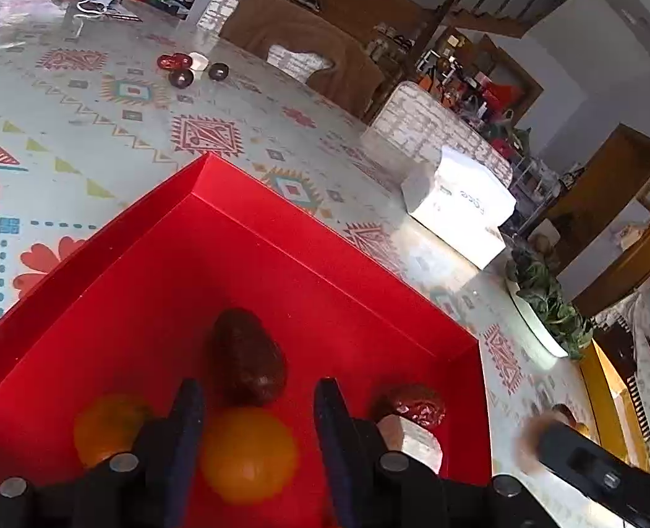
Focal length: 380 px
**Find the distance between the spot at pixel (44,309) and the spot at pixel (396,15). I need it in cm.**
445

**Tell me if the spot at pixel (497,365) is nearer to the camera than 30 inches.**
Yes

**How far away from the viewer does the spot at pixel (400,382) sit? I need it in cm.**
23

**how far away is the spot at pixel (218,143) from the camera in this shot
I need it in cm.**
31

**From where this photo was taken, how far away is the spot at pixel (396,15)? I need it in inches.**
137

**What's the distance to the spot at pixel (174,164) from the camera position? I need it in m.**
0.26

